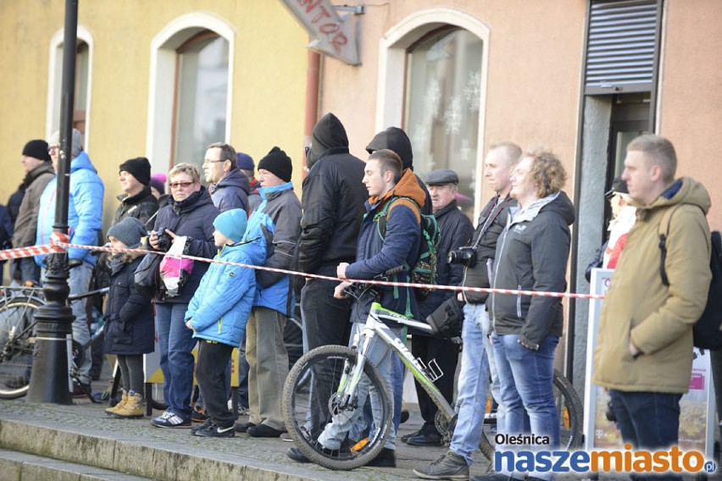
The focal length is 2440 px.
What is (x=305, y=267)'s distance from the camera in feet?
50.7

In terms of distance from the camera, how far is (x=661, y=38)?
62.3 feet

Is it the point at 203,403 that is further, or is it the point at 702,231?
the point at 203,403

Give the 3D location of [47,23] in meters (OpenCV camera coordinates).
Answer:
(-4.21, -2.91, 32.70)

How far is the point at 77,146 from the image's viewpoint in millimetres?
22489

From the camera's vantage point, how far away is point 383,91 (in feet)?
77.8

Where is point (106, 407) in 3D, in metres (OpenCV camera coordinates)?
(-2.00, 1.32, 19.17)

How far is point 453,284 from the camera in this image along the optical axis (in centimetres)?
1774

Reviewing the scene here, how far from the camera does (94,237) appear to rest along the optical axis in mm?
21590

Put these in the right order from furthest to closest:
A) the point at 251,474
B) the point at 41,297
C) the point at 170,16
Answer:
1. the point at 170,16
2. the point at 41,297
3. the point at 251,474

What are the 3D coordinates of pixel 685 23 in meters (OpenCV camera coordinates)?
(2.49, -1.67, 18.71)

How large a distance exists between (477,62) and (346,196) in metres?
7.54

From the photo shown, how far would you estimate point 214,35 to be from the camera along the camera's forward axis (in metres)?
28.4

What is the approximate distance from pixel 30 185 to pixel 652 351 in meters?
14.8

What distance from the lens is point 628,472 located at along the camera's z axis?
439 inches

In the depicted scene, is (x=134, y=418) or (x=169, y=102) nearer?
(x=134, y=418)

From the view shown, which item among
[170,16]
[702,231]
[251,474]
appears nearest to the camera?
[702,231]

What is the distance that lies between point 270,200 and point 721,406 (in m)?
4.49

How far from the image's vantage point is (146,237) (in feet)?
57.5

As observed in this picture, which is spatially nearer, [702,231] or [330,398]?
[702,231]

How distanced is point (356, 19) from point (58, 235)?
5.71 m

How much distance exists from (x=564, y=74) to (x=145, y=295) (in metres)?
4.68

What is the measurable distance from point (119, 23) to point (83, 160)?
8219mm
